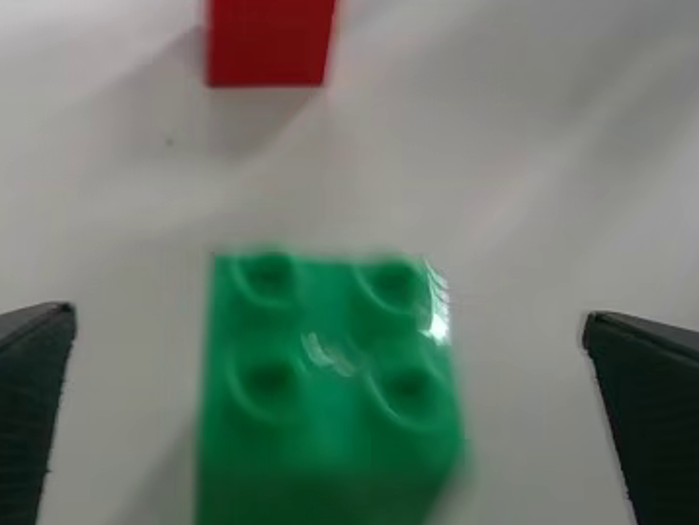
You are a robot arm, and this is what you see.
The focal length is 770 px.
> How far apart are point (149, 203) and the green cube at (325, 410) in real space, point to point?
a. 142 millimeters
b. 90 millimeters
b
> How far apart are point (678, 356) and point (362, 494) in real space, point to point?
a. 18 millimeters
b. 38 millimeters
b
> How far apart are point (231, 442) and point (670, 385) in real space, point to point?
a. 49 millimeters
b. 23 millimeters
a
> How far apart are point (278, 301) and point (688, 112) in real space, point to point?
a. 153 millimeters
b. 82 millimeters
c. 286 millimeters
a
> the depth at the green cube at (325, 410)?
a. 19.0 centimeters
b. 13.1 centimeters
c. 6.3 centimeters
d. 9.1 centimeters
d
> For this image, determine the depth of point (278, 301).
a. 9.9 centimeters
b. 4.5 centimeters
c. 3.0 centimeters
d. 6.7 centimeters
a
